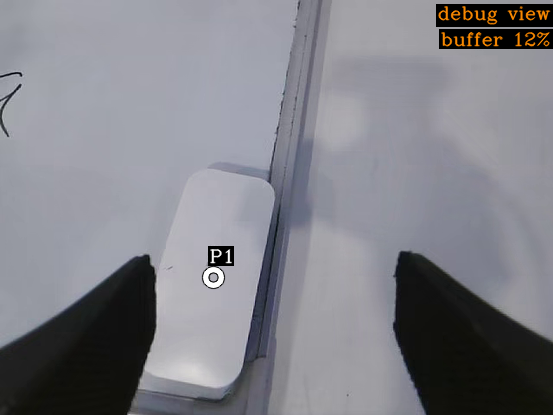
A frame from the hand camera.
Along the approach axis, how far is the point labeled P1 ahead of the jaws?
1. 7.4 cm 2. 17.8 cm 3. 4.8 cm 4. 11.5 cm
4. 11.5 cm
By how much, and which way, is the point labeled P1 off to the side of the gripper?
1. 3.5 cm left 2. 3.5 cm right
1. 3.5 cm left
